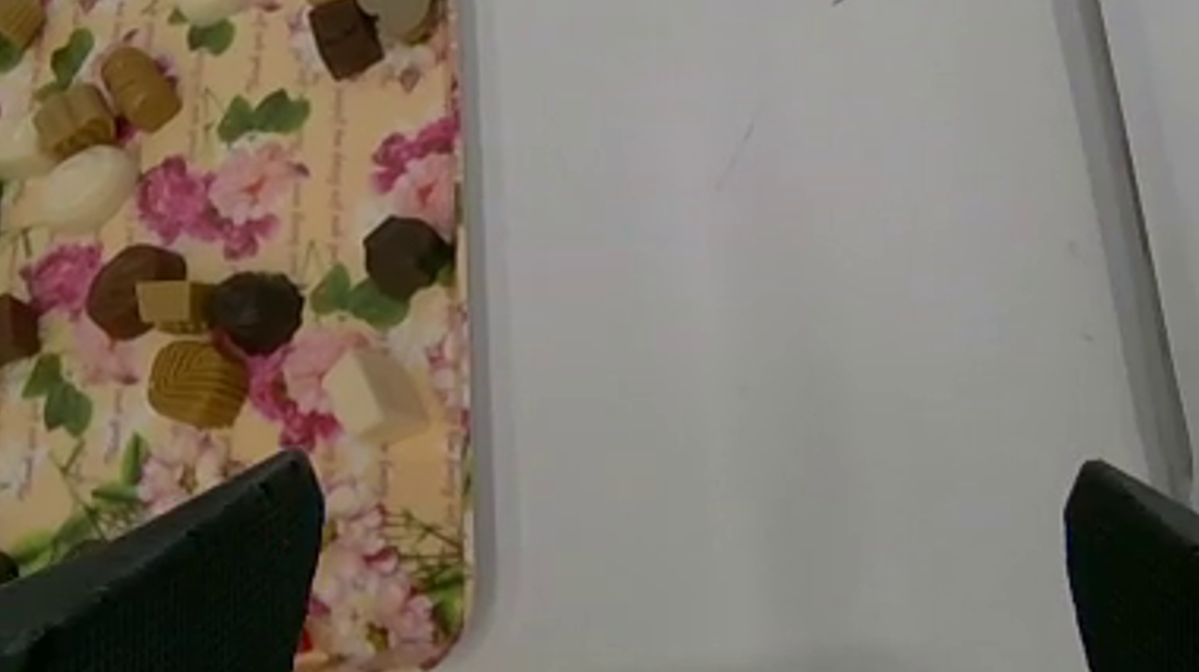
> In a right-to-left scan of the image, is the flowered tray at pixel <36, 459> met after or before the midpoint?
after
> Compared with the left side of the image, does the right side show more or less of the flowered tray at pixel <36, 459>?
less
